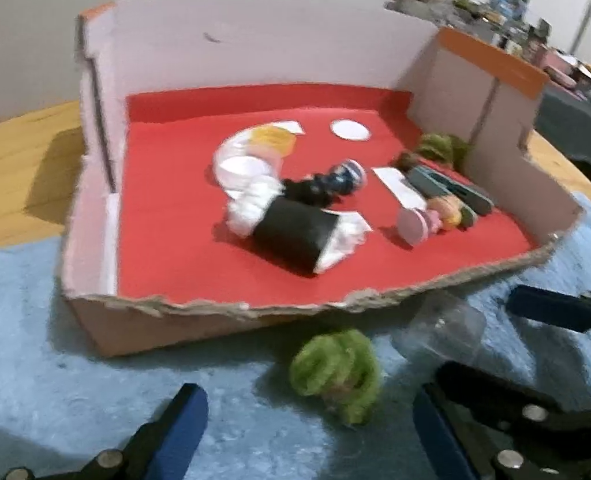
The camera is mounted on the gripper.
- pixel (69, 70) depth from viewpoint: 878 millimetres
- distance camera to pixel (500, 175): 245 millimetres
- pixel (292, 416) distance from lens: 120 millimetres
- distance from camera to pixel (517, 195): 230 millimetres
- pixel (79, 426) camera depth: 101 millimetres
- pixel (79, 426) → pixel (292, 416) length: 84 millimetres
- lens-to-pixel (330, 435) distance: 116 millimetres
